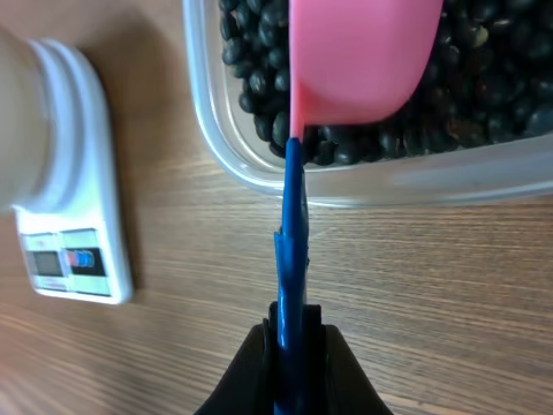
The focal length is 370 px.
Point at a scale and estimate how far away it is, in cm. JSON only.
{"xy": [73, 243], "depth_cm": 30.6}
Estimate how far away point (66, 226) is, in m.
0.31
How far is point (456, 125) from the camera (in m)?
0.11
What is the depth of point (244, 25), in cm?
13.2
